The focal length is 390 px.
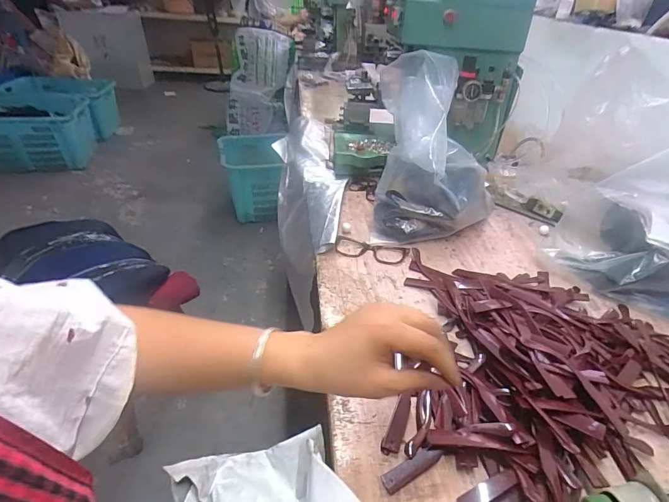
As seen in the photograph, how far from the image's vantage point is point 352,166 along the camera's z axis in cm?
112.4

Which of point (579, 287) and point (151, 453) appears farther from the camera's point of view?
point (151, 453)

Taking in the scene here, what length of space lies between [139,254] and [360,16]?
98.2cm

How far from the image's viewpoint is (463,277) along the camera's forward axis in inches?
28.34

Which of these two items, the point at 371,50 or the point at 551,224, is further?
the point at 371,50

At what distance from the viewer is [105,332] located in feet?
1.128

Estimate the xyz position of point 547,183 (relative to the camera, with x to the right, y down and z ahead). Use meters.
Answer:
(0.545, -0.174, 0.941)

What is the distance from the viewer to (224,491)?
1.591 ft

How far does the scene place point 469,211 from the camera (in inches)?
31.59

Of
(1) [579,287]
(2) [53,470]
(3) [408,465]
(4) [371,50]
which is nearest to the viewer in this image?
(2) [53,470]

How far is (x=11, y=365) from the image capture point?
0.245 m

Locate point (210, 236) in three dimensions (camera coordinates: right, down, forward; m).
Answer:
(-0.781, -0.091, 2.546)

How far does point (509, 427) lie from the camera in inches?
17.00

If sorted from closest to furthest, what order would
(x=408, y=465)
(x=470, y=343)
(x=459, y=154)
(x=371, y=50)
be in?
(x=408, y=465) < (x=470, y=343) < (x=459, y=154) < (x=371, y=50)

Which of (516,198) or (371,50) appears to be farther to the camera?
(371,50)

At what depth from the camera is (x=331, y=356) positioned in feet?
1.107

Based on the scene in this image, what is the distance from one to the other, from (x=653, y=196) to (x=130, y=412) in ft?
5.455

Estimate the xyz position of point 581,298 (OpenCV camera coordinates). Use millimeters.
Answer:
(443, 85, 655)

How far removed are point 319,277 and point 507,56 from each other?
74.9 cm

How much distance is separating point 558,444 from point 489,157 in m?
0.895

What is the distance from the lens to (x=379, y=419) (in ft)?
1.553

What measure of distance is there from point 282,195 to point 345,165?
49.5cm

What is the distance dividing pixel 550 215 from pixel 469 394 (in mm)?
626
